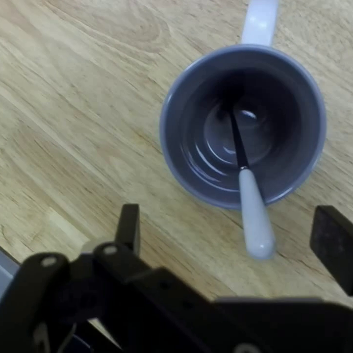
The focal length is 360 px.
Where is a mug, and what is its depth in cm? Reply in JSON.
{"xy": [287, 162], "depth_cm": 20.9}
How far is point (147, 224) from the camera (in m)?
0.335
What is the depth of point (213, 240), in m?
0.324
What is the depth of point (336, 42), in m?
0.284
